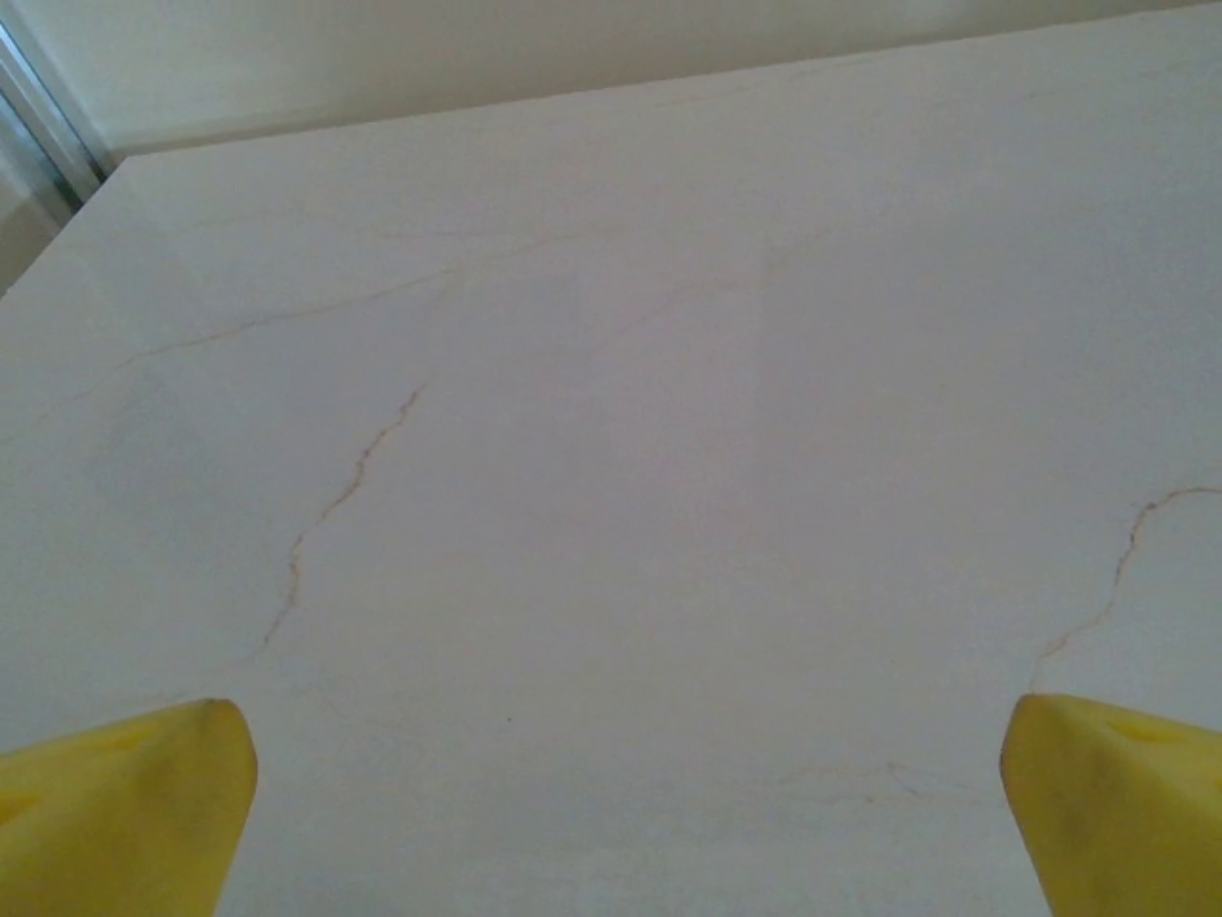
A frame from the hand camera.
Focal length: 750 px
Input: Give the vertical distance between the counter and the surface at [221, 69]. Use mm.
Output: 31
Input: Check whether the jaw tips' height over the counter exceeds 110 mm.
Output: No
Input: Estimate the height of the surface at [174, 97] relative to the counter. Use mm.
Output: 21
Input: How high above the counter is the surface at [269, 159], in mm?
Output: 0
